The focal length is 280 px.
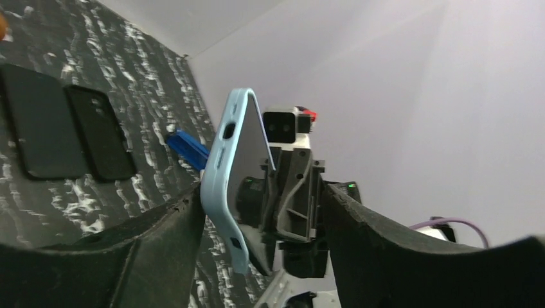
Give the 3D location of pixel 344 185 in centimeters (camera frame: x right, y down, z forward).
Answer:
(10.5, 3.9, 37.6)

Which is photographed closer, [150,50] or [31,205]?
[31,205]

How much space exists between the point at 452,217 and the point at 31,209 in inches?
32.53

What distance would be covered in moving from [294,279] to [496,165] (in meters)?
0.608

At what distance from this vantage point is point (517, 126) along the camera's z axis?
657 millimetres

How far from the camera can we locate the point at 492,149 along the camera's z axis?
672 mm

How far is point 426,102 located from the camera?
72.0 centimetres

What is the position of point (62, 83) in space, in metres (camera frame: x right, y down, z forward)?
(-0.294, -0.105, 0.393)

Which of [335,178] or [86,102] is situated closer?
[86,102]

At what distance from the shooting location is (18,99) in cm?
32.0

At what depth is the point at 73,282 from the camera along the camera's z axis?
0.169 ft

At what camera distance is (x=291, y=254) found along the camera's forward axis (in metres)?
0.379

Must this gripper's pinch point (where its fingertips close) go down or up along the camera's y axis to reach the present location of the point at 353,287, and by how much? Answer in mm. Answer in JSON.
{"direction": "down", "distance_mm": 28}

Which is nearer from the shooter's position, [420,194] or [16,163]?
[16,163]

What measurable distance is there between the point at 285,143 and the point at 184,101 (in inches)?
18.85

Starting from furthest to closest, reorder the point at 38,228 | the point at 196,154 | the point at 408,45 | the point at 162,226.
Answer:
the point at 408,45 → the point at 196,154 → the point at 38,228 → the point at 162,226

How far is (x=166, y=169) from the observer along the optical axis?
530mm

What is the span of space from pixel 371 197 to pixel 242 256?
2.237 ft

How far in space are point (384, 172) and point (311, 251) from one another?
45.8 centimetres

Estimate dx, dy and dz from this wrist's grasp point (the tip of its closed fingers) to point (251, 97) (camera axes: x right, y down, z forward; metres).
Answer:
(-0.006, -0.050, 0.001)

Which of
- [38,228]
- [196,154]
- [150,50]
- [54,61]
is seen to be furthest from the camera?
[150,50]

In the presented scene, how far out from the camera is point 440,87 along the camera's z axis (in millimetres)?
710

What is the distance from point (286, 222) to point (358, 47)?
0.683m

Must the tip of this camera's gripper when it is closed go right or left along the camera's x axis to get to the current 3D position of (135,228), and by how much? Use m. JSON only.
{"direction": "left", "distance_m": 0.038}

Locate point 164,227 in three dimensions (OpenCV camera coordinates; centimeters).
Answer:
(-3.4, 2.3, 9.2)

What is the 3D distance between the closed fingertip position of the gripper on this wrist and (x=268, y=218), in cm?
8.3

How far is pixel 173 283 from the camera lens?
0.327 feet
